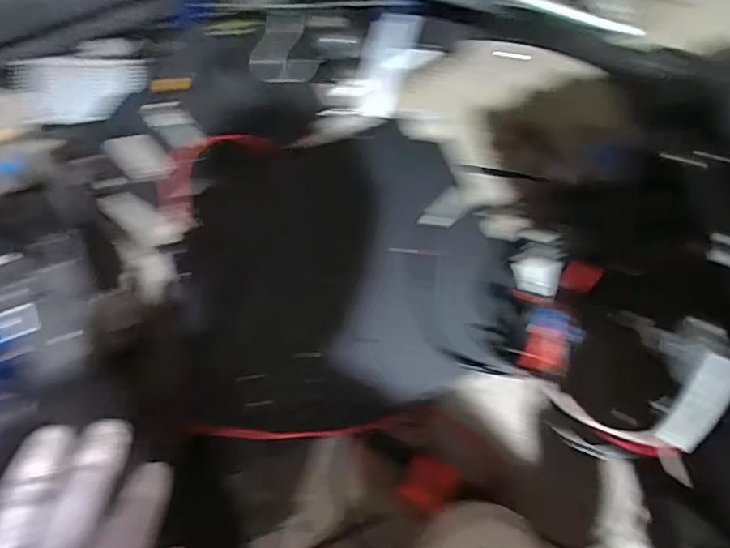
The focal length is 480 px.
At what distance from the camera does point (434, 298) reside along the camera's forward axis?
490mm

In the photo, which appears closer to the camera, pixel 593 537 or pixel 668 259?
pixel 668 259

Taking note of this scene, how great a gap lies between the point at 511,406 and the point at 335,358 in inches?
8.29

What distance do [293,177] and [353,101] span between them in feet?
0.42

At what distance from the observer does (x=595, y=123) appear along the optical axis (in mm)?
581

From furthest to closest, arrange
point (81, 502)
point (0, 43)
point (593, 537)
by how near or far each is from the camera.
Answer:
point (0, 43) > point (593, 537) > point (81, 502)

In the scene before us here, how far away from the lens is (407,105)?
0.65m

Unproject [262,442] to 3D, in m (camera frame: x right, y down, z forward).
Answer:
(-0.111, 0.181, 0.519)

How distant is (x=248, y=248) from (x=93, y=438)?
0.31 metres

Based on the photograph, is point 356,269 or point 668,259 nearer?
point 668,259

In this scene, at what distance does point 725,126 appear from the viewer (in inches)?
12.80

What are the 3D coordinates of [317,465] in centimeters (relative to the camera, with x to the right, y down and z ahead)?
(-5.4, 21.6, 54.5)

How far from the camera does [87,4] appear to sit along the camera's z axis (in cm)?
59.4

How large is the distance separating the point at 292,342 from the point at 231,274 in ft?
0.33

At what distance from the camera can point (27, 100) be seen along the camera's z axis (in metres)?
0.61

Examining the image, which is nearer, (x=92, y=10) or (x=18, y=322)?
(x=18, y=322)

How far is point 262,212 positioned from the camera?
0.55m

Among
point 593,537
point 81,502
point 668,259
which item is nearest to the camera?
point 81,502

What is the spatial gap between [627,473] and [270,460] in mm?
398

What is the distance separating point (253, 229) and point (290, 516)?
32.9 centimetres

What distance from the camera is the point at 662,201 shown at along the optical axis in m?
0.39

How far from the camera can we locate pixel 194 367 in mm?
503

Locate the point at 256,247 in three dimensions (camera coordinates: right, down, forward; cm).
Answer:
(-12.2, -3.0, 54.3)
